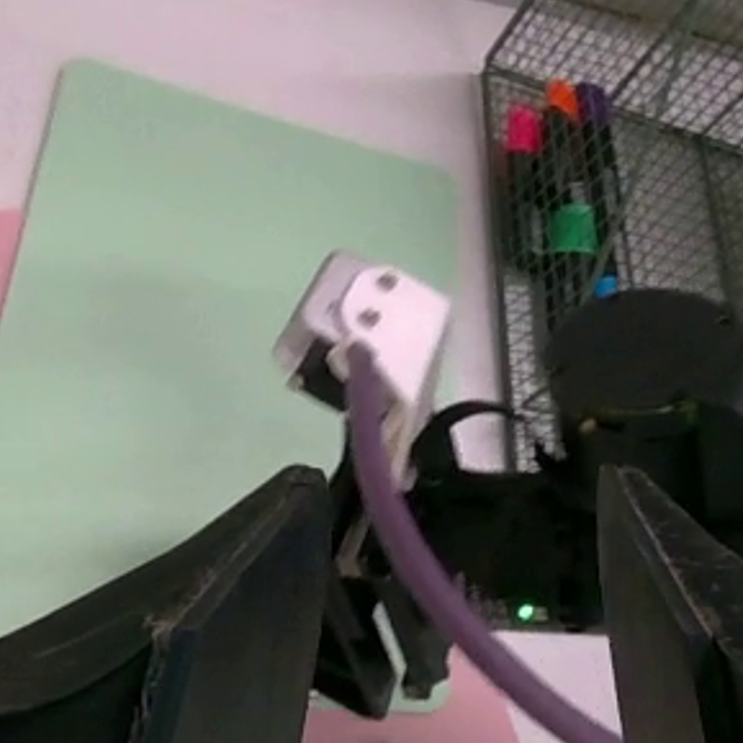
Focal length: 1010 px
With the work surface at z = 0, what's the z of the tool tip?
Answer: I'd estimate 30.6 centimetres.
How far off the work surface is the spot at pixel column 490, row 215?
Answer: Its height is 0.0 centimetres.
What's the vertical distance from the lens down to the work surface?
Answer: It's 43.2 centimetres up.
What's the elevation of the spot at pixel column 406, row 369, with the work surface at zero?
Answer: It's 17.9 centimetres up.
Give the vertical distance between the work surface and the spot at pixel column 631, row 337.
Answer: It's 22.4 centimetres up.
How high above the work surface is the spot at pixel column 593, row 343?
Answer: It's 21.6 centimetres up.
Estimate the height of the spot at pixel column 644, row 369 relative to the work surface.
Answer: It's 22.9 centimetres up.
